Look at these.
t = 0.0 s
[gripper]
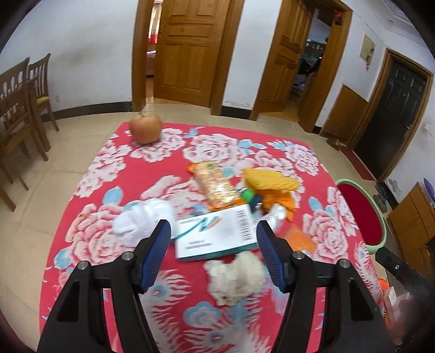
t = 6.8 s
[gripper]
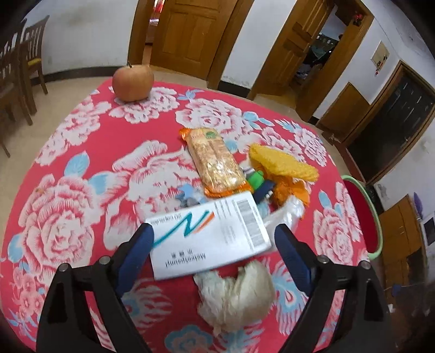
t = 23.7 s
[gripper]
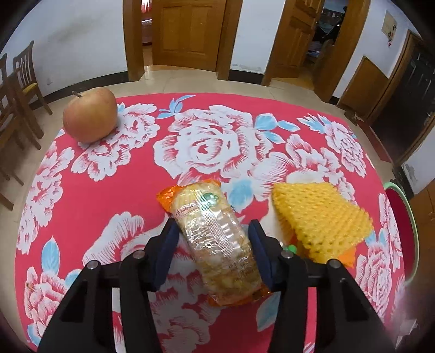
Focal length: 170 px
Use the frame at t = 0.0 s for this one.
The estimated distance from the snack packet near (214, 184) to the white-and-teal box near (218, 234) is 9.0 cm.
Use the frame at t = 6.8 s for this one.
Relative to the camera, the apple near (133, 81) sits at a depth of 19.5 cm.
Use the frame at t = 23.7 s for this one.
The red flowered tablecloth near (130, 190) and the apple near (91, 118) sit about 9.0 cm from each other.
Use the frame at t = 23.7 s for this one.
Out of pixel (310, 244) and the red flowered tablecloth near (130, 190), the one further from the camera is the red flowered tablecloth near (130, 190).
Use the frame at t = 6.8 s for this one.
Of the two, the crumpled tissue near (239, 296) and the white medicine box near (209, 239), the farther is the white medicine box.
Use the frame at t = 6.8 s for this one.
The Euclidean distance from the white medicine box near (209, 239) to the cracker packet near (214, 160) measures 9.1 cm.
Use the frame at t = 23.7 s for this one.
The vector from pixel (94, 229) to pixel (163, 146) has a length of 10.8 cm.
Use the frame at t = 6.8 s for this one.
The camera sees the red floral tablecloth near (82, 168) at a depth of 14.0 cm.
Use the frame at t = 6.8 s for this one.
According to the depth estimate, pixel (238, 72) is 144.3 cm from the camera.
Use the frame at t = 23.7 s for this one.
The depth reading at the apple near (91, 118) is 12.9 cm.
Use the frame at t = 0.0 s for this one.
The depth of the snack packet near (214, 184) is 24.7 cm.
